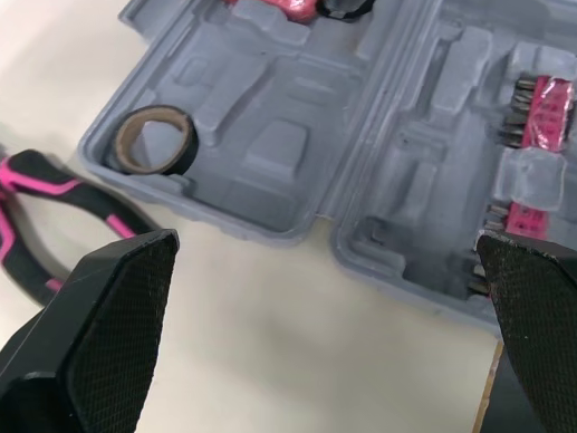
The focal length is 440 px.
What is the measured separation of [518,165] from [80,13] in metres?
0.279

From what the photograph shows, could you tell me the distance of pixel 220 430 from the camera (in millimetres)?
169

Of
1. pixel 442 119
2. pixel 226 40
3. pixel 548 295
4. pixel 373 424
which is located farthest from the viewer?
pixel 226 40

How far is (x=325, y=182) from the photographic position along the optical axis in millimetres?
196

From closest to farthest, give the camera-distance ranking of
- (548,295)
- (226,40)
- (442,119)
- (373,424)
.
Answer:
(548,295) < (373,424) < (442,119) < (226,40)

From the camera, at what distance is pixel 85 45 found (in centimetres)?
26.7

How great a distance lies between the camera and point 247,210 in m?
0.202

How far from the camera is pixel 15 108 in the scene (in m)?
0.246

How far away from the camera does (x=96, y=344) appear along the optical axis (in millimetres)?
62

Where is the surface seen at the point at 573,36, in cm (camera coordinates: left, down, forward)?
(-15.9, -10.1, 23.8)

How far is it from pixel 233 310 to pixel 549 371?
13.3 centimetres

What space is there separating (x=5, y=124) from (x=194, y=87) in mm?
110

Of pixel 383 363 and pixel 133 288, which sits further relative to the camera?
pixel 383 363

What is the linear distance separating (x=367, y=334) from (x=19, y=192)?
0.594ft

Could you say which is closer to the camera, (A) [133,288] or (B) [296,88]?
(A) [133,288]

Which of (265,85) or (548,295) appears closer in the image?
(548,295)

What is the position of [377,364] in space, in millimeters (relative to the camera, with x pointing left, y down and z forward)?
(-36, 60, 176)

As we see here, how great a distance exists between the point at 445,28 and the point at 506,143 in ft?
0.258

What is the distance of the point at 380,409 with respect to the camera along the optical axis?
0.169 m

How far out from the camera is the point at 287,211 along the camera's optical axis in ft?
0.656

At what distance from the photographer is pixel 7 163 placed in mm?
210

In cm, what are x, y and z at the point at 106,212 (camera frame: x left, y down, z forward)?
(8.3, -0.2, 19.8)

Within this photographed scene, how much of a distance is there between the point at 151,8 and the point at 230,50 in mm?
49
